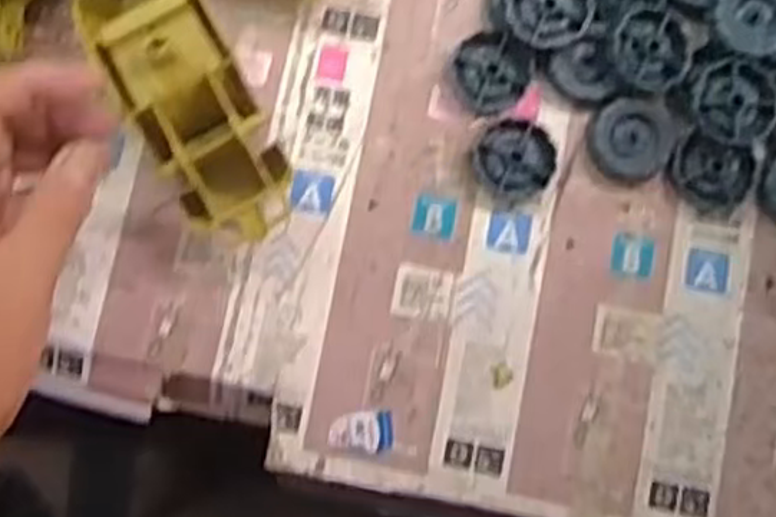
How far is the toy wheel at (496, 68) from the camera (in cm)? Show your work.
Edge pixels: (491, 30), (491, 116)
Physical span: about 4.1 cm
Apparent span = 116 - 30 = 86 px
Focal length: about 1000 px
Distance = focal length * physical span / apparent span = 1000 * 4.1 / 86 = 47.7 cm
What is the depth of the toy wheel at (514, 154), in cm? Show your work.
Edge pixels: (471, 159), (557, 159)
Physical span: about 4.1 cm
Apparent span = 557 - 471 = 86 px
Distance = focal length * physical span / apparent span = 1000 * 4.1 / 86 = 47.7 cm
